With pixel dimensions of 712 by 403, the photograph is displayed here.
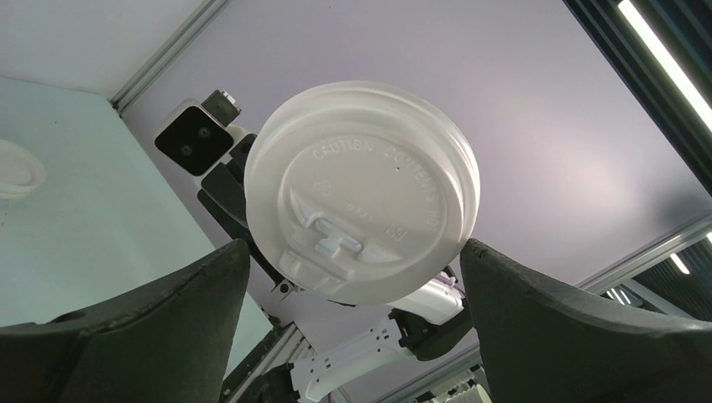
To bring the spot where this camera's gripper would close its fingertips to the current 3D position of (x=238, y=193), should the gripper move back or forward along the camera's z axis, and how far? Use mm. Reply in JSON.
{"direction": "forward", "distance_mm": 81}

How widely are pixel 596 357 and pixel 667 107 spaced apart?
3184 millimetres

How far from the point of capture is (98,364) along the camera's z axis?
6.3 cm

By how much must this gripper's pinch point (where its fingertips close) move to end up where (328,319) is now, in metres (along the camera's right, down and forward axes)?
(-0.074, 0.282, 0.780)

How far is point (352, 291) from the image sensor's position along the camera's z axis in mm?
142

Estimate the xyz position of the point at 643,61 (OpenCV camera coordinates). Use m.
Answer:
(1.917, -0.949, 2.397)

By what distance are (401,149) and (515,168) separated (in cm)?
74.8

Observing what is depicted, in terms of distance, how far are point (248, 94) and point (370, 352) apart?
0.662 meters

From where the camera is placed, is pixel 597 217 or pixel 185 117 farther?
pixel 597 217

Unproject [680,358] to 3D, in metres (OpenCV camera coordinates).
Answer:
(0.044, 0.021, 0.049)

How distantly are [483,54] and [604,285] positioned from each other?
0.554 meters

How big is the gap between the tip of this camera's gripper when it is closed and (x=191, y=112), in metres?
0.171

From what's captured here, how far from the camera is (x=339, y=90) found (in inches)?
4.49

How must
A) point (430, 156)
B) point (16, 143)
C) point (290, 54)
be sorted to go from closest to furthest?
point (430, 156), point (16, 143), point (290, 54)

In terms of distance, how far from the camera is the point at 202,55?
35.16 inches

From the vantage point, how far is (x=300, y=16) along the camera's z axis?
0.830 metres

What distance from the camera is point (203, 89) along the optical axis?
0.906 metres

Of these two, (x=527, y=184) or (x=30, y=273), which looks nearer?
(x=30, y=273)

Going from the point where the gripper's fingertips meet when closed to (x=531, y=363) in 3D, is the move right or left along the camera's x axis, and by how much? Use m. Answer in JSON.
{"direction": "right", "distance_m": 0.044}

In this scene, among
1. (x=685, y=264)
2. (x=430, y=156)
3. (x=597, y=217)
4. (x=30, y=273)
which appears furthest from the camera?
(x=685, y=264)

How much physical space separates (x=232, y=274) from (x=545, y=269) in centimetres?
82.4

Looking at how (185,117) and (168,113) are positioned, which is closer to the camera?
(185,117)

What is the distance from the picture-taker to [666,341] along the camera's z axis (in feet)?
0.164

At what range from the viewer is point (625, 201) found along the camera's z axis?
74.4cm

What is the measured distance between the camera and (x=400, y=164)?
11.4 cm

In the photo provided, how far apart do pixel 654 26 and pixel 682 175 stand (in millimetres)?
2334

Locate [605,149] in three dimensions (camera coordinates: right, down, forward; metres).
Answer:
(0.510, -0.110, 0.736)
